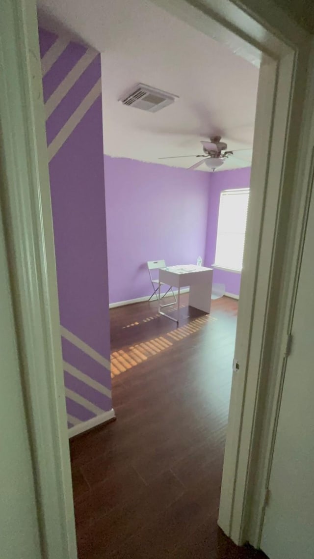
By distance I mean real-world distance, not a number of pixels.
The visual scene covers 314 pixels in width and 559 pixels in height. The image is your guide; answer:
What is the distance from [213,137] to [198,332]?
2.45m

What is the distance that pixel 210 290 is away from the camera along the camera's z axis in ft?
14.4

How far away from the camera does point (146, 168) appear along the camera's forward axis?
4.59 metres

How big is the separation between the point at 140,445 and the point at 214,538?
70cm

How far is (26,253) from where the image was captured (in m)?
0.45

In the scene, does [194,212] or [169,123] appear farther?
[194,212]

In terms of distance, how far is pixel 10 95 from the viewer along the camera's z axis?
40 cm

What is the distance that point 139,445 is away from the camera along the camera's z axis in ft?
6.29

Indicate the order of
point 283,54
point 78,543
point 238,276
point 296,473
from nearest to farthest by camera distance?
point 283,54, point 296,473, point 78,543, point 238,276

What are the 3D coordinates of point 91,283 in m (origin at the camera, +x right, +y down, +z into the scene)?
(-0.44, 0.03, 1.83)

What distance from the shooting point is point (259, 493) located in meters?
1.27

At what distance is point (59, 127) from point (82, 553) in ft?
7.21

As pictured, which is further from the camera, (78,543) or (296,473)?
(78,543)

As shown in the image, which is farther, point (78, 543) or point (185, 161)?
point (185, 161)

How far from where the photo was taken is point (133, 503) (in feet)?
5.02

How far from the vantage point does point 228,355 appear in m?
3.15

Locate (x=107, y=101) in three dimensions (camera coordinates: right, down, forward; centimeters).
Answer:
(-40, -143, 215)

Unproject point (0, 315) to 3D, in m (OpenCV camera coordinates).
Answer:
(-0.26, 0.06, 0.44)

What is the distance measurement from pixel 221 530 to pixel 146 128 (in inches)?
127

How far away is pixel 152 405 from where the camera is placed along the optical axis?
2.30 metres

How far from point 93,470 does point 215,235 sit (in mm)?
4813

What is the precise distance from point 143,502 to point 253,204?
1.71m

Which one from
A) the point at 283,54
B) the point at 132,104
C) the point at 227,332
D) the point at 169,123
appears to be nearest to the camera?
the point at 283,54
